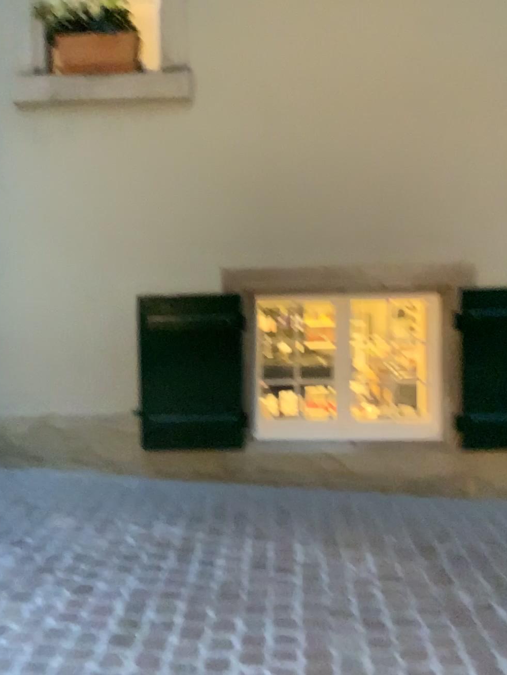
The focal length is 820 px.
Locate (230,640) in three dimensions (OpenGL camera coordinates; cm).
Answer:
(-8, -97, -269)

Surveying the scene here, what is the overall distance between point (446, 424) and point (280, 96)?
1904 mm

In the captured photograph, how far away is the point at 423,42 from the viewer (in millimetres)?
4149

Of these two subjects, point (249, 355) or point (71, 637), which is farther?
point (249, 355)

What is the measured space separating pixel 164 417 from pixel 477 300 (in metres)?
1.72

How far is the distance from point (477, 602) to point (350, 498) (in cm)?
115

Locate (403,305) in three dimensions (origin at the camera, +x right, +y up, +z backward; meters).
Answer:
(0.80, 0.17, -4.43)

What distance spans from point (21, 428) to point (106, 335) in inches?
26.7

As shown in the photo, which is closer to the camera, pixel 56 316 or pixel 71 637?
pixel 71 637

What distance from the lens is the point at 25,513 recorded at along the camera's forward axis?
3638 mm

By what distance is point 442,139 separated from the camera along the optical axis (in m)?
4.22

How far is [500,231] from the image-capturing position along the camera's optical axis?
14.1 ft

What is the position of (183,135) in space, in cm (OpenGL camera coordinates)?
(-36, 105, -423)

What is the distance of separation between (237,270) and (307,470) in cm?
111

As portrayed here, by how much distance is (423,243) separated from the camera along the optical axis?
14.1 feet

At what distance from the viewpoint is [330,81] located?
13.7ft

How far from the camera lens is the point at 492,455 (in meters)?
4.38

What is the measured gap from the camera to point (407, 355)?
4497mm

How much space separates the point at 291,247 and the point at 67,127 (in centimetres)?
133

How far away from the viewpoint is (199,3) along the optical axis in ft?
13.5
